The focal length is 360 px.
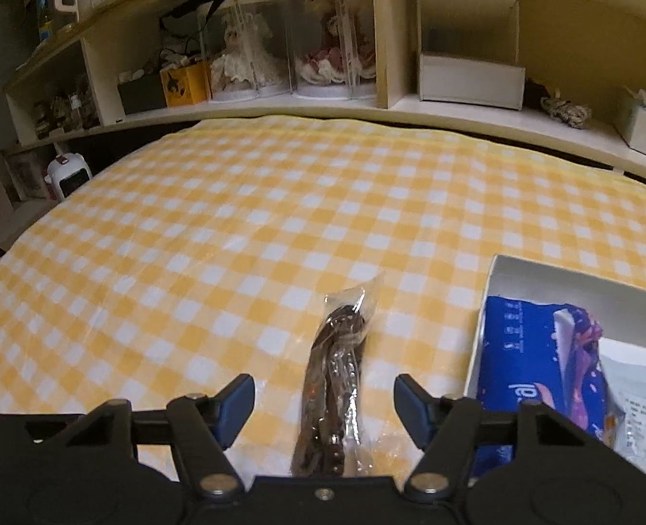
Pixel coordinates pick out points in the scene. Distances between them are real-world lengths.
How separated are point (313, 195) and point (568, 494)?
0.342 m

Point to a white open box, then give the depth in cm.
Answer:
(556, 280), 20.0 cm

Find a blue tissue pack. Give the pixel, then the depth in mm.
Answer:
(537,357), 146 mm

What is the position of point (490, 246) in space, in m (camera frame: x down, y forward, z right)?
(-0.015, 0.284, 0.143)

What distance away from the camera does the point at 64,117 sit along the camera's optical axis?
934mm

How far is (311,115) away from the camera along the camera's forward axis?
53.6cm

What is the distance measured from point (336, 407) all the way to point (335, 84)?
1.729ft

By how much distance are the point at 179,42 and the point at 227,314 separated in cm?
75.5

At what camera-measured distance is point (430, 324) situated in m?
0.237

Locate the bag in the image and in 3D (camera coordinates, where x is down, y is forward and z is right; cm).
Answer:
(334,377), at (6.4, 19.4, 0.6)

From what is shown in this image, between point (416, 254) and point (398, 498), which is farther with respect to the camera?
point (416, 254)

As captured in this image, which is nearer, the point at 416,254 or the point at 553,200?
the point at 416,254

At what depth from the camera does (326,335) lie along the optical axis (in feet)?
0.723

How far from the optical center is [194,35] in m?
0.623

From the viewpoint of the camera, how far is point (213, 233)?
0.330 meters

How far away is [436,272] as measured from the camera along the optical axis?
27.0cm

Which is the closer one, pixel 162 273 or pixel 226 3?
pixel 162 273

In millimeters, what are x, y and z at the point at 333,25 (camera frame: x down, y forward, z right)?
(-423, 539, 16)

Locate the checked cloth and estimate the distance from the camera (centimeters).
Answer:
[223, 227], 33.5 centimeters

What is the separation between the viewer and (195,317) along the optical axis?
259 millimetres

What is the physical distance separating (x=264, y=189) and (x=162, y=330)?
0.190 metres
